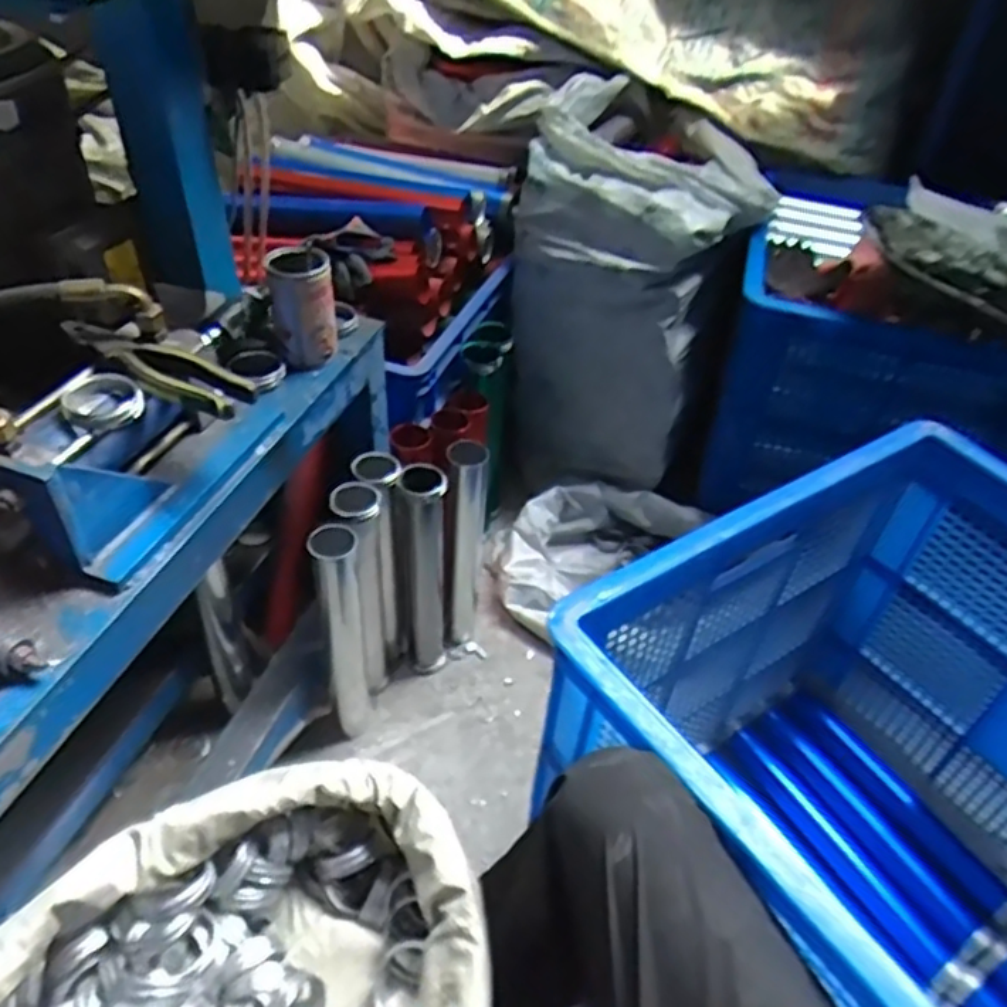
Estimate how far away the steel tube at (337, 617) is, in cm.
100.7
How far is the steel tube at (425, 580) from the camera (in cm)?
109.7
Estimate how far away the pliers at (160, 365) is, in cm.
68.9
